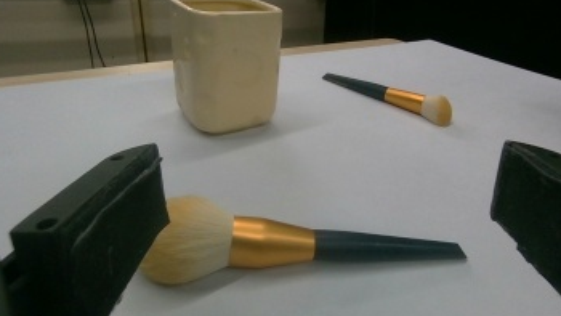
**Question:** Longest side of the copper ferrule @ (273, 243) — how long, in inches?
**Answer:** 1.8

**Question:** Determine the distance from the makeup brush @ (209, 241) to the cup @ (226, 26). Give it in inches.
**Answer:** 6.6

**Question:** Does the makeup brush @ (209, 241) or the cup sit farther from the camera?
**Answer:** cup

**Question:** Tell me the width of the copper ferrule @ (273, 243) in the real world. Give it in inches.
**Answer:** 0.9

